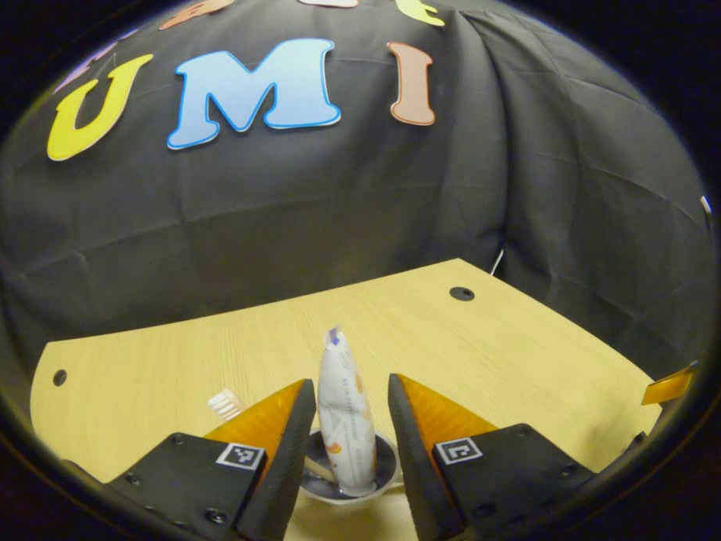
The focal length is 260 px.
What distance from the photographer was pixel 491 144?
2.165 feet

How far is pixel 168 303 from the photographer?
0.47 m

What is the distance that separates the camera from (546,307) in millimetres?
429

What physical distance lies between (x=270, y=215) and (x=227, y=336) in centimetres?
31.4

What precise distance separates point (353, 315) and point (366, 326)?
41 mm

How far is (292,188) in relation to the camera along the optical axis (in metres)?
0.53

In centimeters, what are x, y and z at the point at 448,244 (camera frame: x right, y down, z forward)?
(28.0, -9.2, 76.0)

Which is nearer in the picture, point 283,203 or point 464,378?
point 464,378

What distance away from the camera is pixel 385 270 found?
2.294 feet

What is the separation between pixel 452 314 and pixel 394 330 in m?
0.12

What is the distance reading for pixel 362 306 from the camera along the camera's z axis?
0.46m

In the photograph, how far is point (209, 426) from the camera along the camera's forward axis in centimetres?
20.2

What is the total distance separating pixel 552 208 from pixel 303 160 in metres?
0.73

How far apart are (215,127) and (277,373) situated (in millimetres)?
573

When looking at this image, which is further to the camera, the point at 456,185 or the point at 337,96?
the point at 456,185

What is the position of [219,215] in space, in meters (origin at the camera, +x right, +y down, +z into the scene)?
(-0.310, -0.140, 0.483)

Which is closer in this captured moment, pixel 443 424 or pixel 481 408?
pixel 443 424

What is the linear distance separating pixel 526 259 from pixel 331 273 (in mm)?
653

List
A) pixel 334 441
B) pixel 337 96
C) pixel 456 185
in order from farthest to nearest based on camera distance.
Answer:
pixel 456 185
pixel 337 96
pixel 334 441

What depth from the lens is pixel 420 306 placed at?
0.45 metres

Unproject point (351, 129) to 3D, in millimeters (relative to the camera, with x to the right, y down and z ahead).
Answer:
(-17, -391, 524)

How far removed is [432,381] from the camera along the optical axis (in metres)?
0.29

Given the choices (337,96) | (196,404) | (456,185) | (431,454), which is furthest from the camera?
(456,185)
